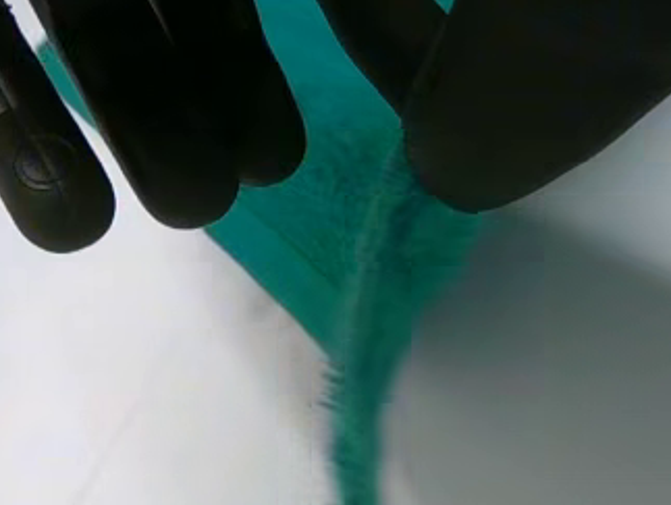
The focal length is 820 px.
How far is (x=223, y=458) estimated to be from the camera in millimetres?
255

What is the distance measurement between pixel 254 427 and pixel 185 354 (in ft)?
0.145

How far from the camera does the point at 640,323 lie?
19.3cm

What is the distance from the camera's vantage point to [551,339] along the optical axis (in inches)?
8.02

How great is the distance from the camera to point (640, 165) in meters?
0.205

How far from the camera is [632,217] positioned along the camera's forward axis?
20.2cm

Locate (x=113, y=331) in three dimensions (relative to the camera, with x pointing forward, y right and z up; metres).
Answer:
(0.311, -0.086, -0.030)

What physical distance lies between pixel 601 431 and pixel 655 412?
1.3 cm

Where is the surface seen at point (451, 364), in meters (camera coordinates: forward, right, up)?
(0.217, 0.030, -0.029)

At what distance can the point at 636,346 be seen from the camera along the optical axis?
192 millimetres

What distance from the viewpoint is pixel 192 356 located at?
0.914 feet

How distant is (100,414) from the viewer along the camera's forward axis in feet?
0.981

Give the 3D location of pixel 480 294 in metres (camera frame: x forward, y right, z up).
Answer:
(0.219, 0.038, -0.011)

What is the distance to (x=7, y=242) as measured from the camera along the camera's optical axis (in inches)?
15.50
